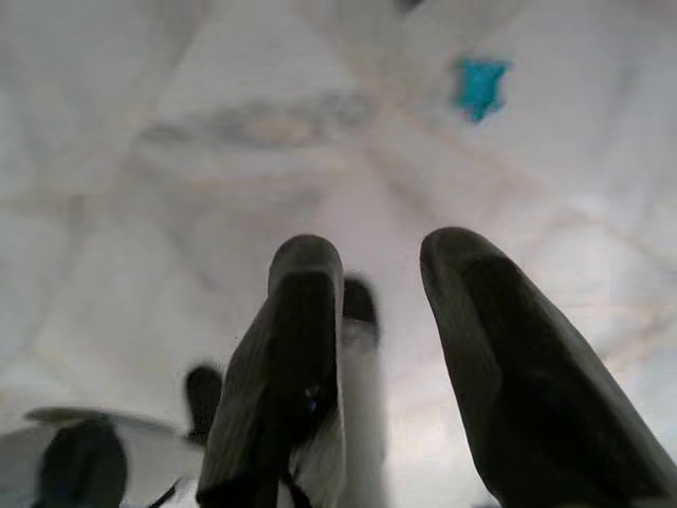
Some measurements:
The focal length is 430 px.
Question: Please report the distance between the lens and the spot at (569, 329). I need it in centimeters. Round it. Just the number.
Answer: 6

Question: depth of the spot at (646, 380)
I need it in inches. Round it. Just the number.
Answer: 22

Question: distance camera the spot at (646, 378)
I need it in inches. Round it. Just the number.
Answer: 22

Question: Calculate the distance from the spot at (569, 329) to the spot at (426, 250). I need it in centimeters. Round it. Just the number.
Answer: 4

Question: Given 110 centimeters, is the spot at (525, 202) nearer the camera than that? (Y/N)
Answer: Y.

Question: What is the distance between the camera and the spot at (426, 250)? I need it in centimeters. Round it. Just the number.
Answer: 10

